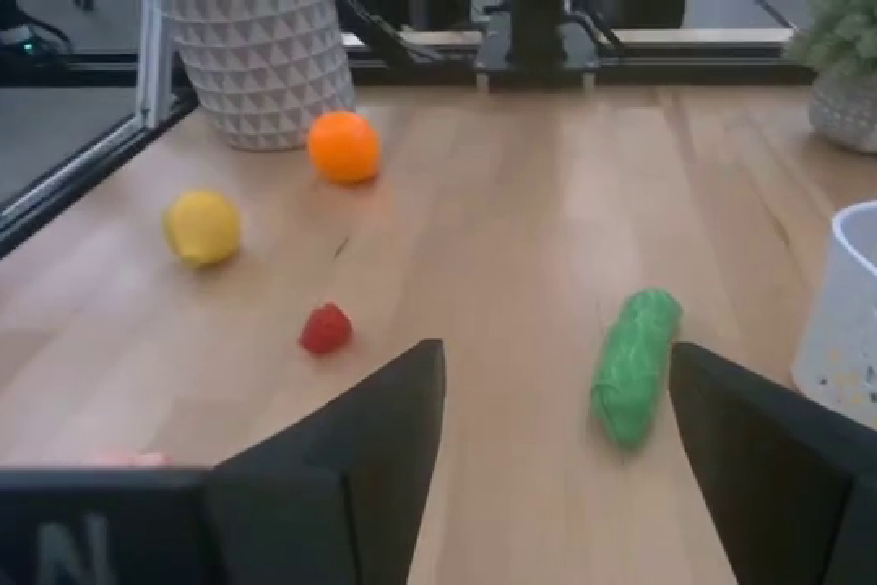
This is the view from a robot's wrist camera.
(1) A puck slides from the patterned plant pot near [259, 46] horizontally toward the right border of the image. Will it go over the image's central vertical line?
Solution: yes
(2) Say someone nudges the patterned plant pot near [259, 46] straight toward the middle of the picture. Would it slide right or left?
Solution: right
